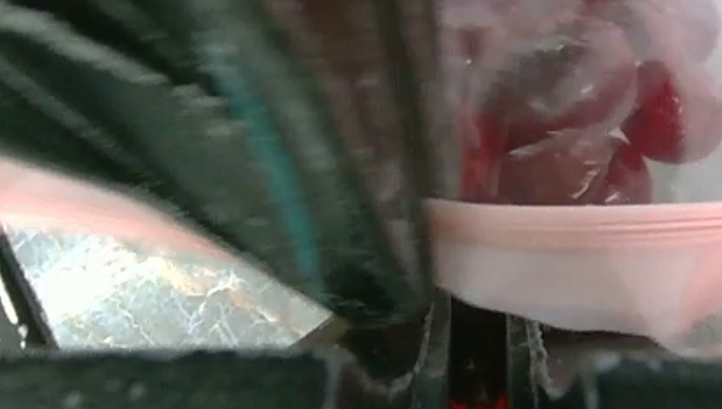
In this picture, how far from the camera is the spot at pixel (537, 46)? 123mm
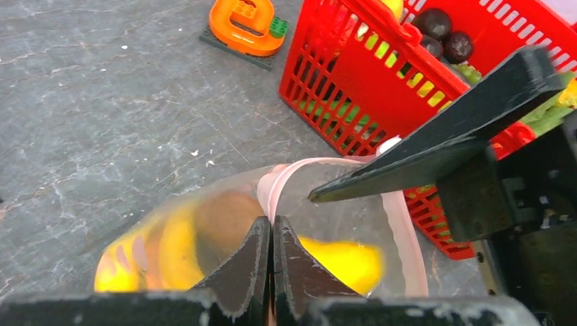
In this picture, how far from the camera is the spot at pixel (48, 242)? 384mm
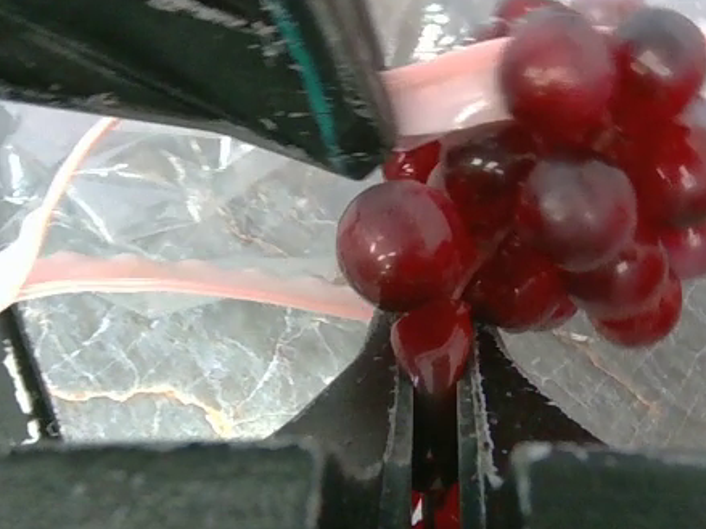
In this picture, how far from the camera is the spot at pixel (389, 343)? 112mm
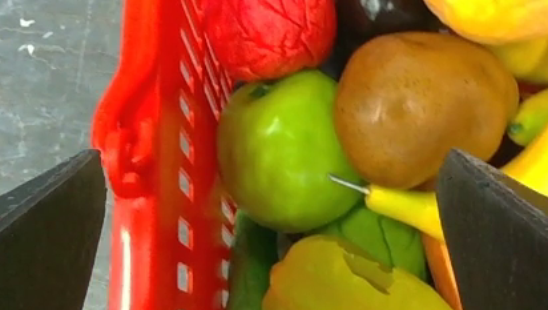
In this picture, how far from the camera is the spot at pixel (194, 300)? 226mm
